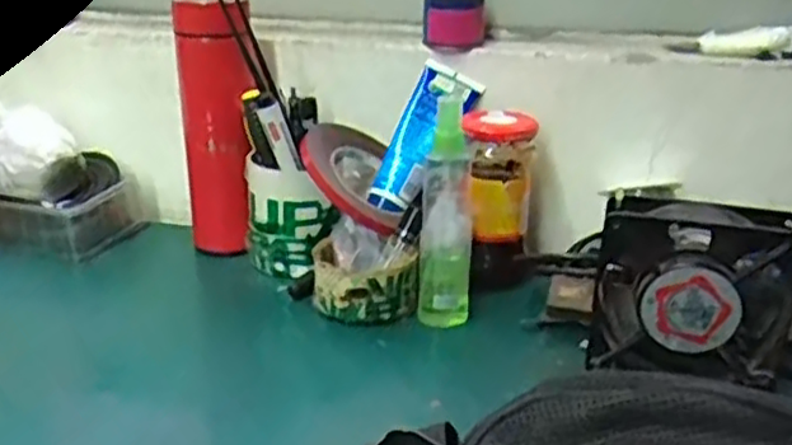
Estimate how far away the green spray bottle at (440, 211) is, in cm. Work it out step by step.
Edge pixels: (452, 94), (442, 328)
Actual size ≈ 17.5 cm
Size in pixels = √((452 - 442)² + (328 - 94)²) = 234 px
Focal length ≈ 810 px
Depth = focal length × actual size / size in pixels = 810 × 17.5 / 234 = 60.6 cm
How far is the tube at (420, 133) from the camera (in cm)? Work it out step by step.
Edge pixels: (457, 71), (387, 211)
Actual size ≈ 13.1 cm
Size in pixels = √((457 - 387)² + (211 - 71)²) = 157 px
Depth = focal length × actual size / size in pixels = 810 × 13.1 / 157 = 67.6 cm
